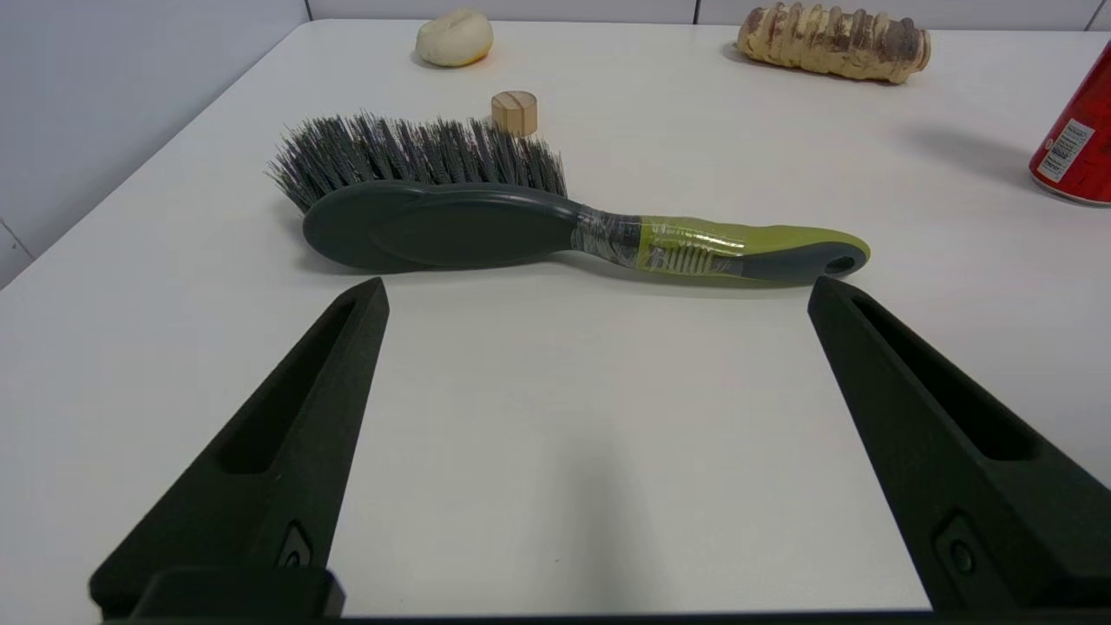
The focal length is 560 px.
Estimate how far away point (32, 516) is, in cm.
18.8
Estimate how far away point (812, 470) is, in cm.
20.2
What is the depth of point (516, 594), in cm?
17.0
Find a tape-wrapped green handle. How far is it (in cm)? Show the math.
Location: (680, 246)
Edges: (572, 237), (866, 261)
Apparent span = sqrt((866 - 572)**2 + (261 - 237)**2) = 295 px
True span ~ 14.5 cm
Depth = focal length * true span / apparent span = 560 * 14.5 / 295 = 27.5 cm
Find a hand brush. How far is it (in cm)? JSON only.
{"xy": [437, 194], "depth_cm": 26.0}
